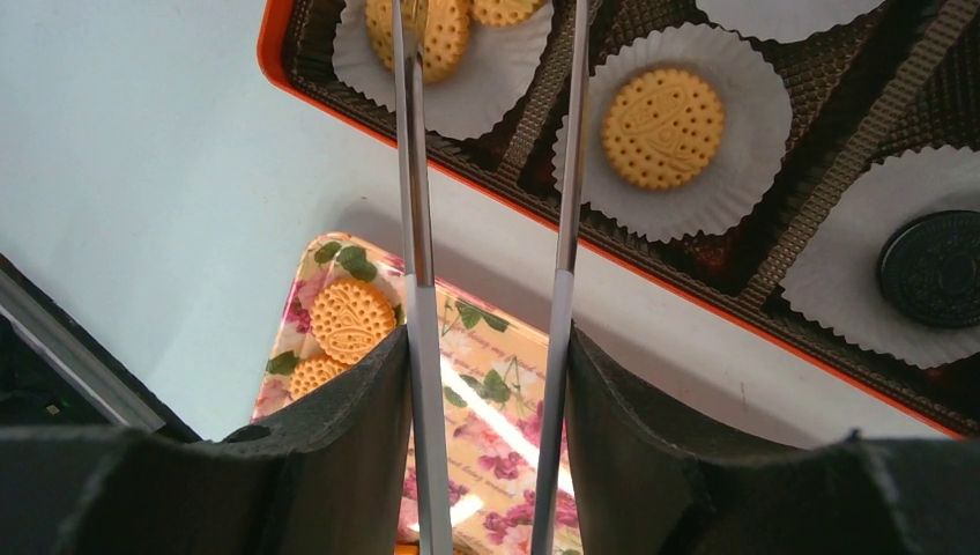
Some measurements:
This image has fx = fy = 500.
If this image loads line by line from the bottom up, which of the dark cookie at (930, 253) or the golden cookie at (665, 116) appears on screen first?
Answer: the dark cookie
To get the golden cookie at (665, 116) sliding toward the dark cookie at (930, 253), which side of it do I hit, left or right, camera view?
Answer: left
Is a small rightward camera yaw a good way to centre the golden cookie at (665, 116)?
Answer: yes
